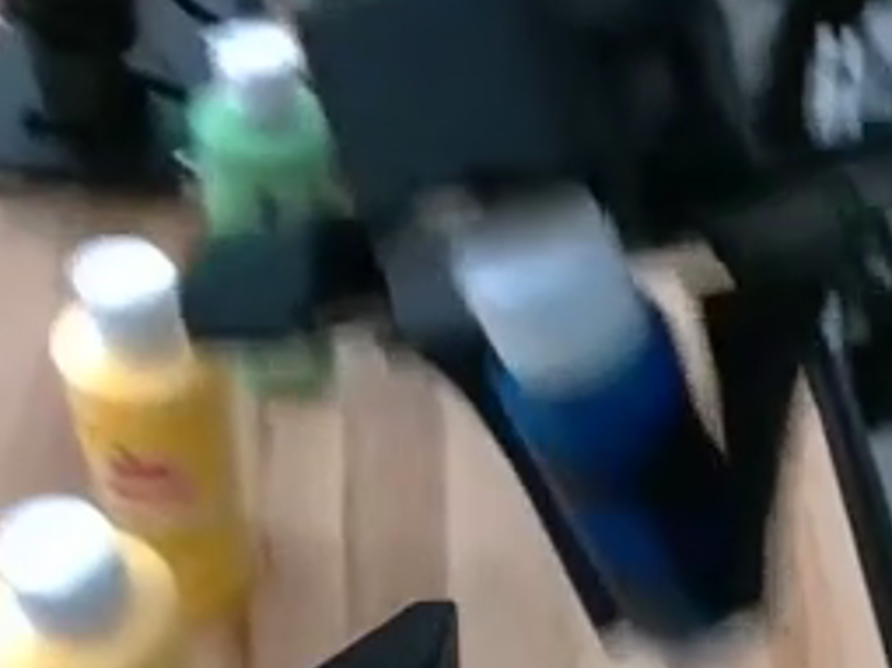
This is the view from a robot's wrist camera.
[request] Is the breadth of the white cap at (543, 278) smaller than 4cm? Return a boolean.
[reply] true
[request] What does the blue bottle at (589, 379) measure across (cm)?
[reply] My estimate is 2.9cm.
